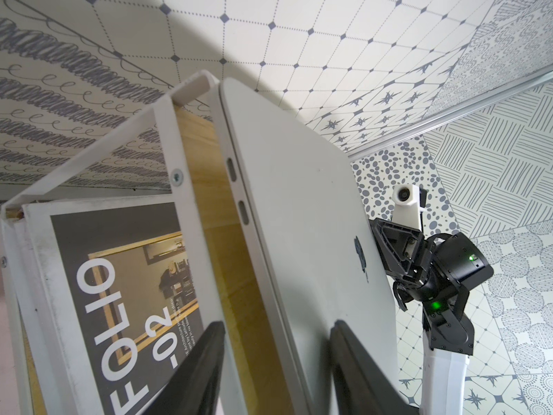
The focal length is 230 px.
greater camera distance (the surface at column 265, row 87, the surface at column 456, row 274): The surface at column 456, row 274
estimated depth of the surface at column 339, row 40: 0.24 m
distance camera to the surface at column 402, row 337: 0.74 m
